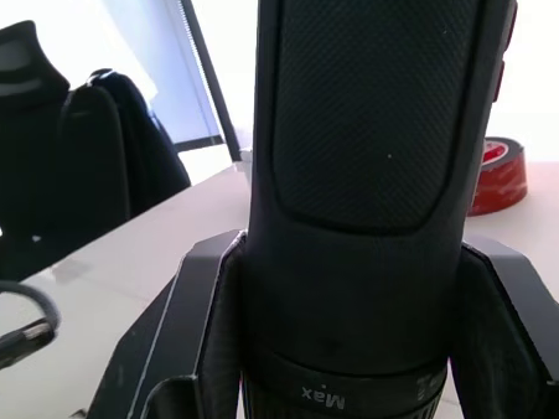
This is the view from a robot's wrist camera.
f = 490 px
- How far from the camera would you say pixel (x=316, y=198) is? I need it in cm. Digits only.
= 6.8
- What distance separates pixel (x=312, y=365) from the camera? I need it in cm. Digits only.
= 7.7
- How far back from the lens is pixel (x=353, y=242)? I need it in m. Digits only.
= 0.068
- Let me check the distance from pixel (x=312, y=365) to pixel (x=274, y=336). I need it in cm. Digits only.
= 0.8
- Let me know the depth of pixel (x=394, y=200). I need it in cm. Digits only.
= 6.6
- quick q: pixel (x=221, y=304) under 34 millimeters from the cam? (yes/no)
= No.
